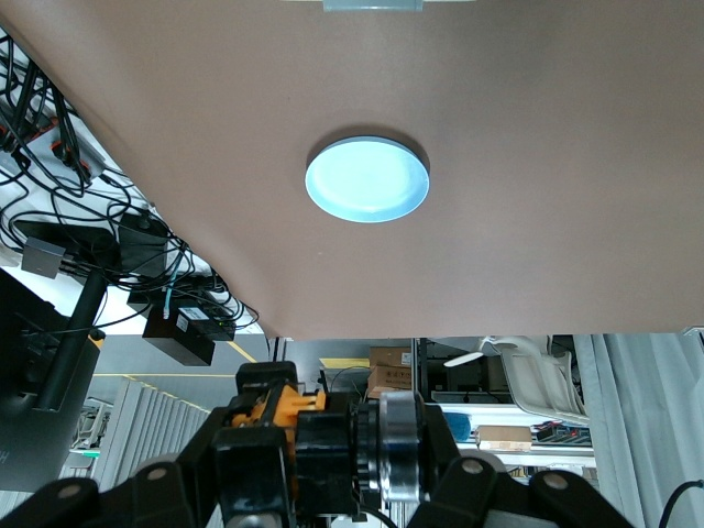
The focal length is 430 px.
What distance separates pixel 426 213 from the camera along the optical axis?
70.4 cm

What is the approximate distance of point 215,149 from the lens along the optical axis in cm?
59.8

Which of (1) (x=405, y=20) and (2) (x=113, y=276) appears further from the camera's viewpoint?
(2) (x=113, y=276)

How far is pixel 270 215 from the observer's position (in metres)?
0.727

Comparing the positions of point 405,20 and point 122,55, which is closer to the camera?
point 405,20

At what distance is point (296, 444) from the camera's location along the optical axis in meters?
0.131

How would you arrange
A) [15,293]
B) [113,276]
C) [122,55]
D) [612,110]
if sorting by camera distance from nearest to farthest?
[122,55] < [612,110] < [15,293] < [113,276]

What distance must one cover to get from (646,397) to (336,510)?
1819 mm

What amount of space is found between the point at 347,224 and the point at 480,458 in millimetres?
640

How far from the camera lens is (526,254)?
0.796m

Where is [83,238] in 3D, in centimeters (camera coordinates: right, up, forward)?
(-52.7, 5.4, 81.9)

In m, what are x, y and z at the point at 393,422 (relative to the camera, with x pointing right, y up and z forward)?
(0.012, -0.050, 0.135)

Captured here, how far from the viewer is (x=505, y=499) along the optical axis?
0.340 ft

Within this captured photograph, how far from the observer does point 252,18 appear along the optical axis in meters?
0.435

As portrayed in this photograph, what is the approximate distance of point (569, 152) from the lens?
0.571 metres

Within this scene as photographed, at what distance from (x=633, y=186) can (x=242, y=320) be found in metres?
0.886

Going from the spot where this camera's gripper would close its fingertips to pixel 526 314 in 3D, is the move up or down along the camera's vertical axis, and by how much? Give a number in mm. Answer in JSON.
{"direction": "down", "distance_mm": 56}

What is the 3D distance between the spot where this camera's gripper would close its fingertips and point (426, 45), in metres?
0.421

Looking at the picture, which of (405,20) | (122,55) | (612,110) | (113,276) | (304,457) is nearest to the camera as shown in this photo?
(304,457)

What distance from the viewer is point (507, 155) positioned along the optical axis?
582mm

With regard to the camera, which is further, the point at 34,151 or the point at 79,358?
the point at 79,358

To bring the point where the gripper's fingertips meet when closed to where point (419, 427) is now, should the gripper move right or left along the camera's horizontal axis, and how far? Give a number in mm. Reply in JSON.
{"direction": "right", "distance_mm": 32}

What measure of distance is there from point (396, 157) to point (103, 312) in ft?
2.928

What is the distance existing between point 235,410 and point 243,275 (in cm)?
79.6

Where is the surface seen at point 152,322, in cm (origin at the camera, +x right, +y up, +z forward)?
(-46.8, -13.2, 98.1)

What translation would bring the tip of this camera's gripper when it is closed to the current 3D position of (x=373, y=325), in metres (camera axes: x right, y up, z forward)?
(0.061, -0.097, 0.961)
